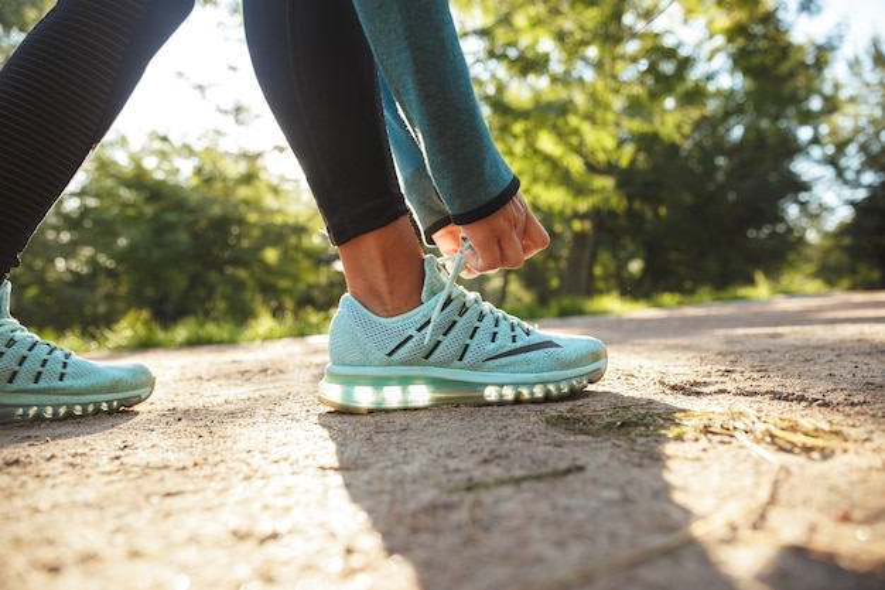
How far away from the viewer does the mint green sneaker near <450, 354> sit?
~0.821m.

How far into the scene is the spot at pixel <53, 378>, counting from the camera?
~0.834m.

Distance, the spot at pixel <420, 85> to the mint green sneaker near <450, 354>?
~0.262m.

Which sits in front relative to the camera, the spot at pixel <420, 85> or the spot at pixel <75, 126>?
The spot at pixel <420, 85>.

